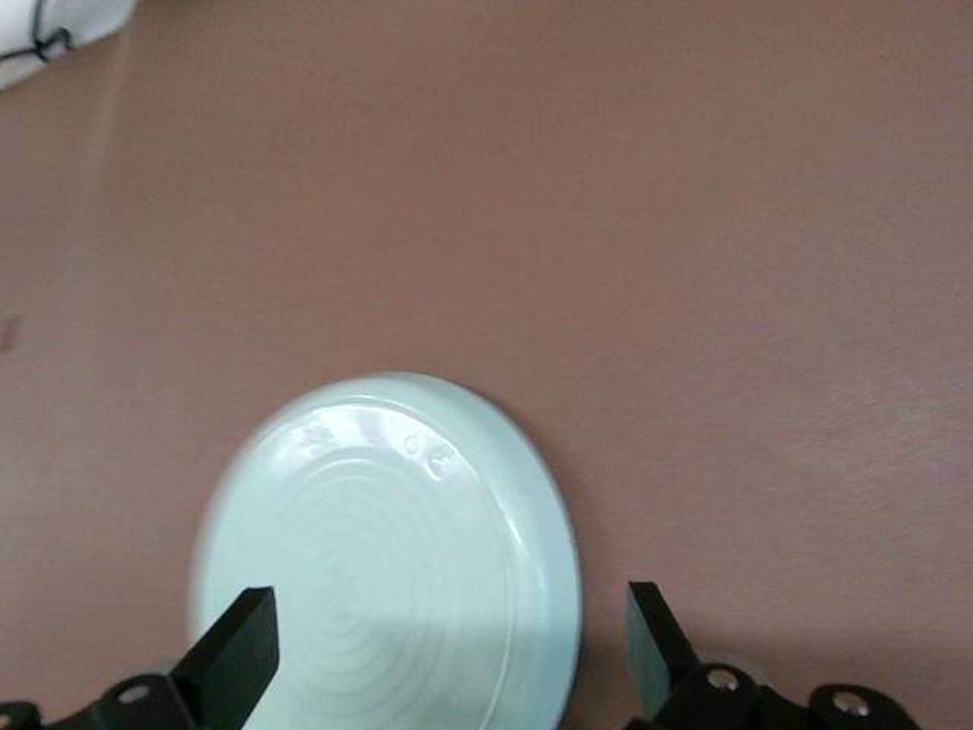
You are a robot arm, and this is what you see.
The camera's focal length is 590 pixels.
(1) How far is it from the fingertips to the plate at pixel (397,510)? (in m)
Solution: About 0.072 m.
